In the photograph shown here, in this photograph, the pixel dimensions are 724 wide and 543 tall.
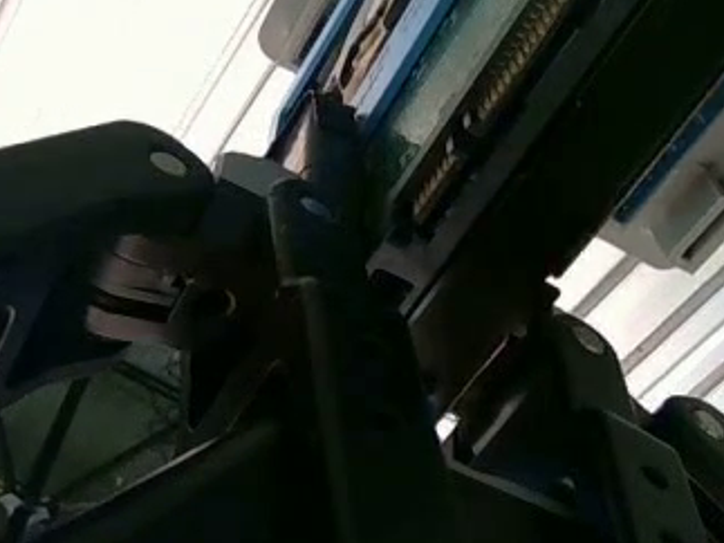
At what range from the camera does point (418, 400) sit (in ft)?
0.289

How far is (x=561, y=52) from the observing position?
11.0 centimetres

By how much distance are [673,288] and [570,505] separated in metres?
0.332

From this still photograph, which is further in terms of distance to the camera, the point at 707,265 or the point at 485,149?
the point at 707,265

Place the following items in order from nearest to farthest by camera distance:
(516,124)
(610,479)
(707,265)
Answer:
1. (610,479)
2. (516,124)
3. (707,265)

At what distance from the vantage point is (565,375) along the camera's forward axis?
0.383 feet

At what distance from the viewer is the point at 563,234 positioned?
4.75 inches

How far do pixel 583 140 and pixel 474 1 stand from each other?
0.034 m

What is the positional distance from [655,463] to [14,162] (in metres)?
0.077

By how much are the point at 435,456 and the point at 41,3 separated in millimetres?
319

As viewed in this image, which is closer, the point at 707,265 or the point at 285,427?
the point at 285,427

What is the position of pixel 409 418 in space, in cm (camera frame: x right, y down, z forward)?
(0.4, 1.4, 8.5)

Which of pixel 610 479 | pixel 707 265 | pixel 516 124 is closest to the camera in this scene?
pixel 610 479

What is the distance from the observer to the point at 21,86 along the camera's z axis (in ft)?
1.194

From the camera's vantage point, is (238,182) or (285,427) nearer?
(285,427)

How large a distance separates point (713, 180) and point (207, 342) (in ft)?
0.992

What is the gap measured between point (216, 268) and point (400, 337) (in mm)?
27

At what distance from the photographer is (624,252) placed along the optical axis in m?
0.390

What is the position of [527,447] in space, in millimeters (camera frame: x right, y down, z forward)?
(22, 23, 118)

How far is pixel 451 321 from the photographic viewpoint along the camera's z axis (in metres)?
0.128

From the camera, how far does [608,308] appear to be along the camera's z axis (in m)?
0.416

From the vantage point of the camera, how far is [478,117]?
0.117 meters

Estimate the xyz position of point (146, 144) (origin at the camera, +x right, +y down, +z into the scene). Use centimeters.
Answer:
(-2.7, -1.6, 11.1)
